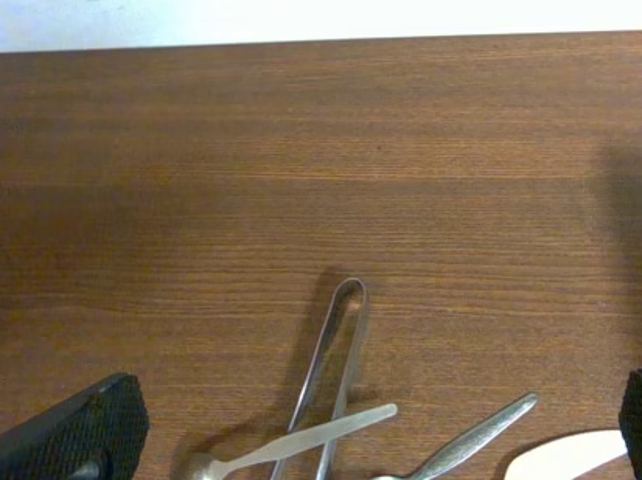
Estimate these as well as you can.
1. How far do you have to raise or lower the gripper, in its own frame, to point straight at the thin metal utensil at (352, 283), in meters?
0.12 meters down.
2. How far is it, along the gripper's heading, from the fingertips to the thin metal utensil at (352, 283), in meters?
0.22 meters.
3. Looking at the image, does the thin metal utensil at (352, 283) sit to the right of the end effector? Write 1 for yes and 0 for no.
0
